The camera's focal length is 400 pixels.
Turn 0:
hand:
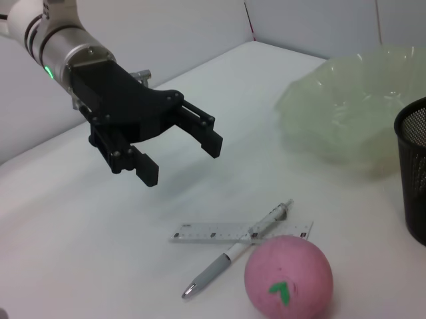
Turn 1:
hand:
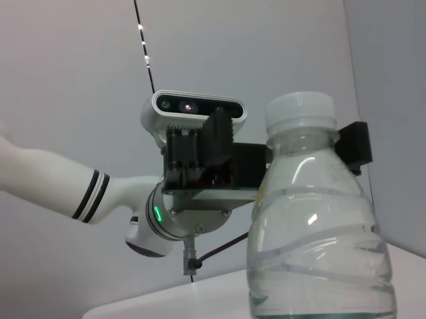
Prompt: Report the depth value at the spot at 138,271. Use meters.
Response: 0.755 m

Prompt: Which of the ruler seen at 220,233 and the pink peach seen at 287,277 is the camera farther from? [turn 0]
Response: the ruler

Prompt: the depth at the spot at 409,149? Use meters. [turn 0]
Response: 0.289 m

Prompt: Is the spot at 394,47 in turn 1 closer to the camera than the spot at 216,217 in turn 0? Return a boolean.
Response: false

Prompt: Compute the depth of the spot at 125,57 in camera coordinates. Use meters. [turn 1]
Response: 0.719 m

